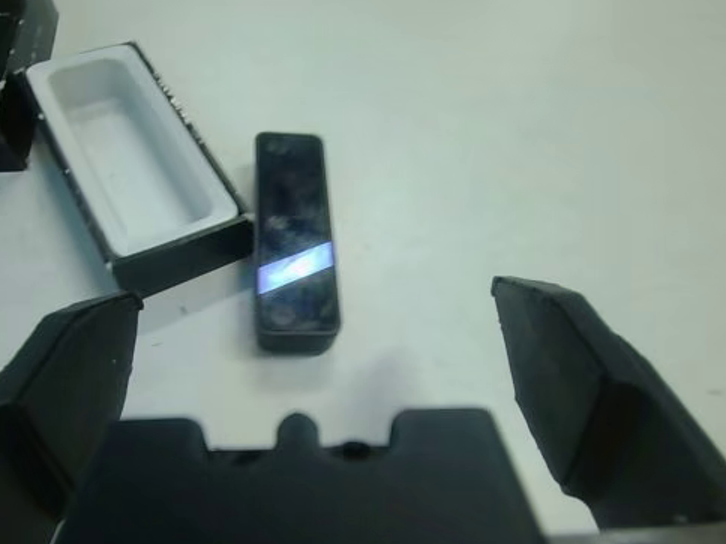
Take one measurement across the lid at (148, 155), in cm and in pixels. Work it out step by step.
Actual size ~ 4.8 cm
Edge pixels: (74, 193), (196, 132)
Apparent size = sqrt((196 - 74)**2 + (193 - 132)**2) = 136 px
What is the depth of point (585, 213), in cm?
19.4
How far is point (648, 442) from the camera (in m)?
0.068
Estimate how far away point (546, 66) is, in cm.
24.5
